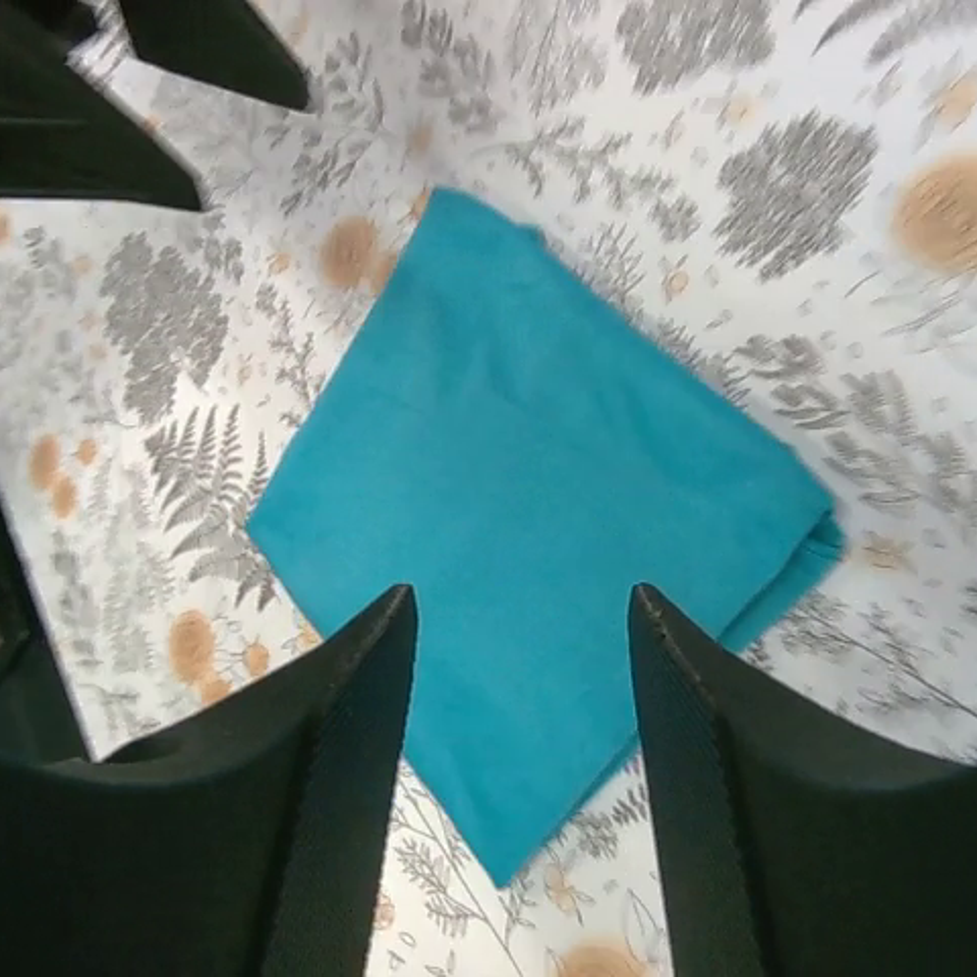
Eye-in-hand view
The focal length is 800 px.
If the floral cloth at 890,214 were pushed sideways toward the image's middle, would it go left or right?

left

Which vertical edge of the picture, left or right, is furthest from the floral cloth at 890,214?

left

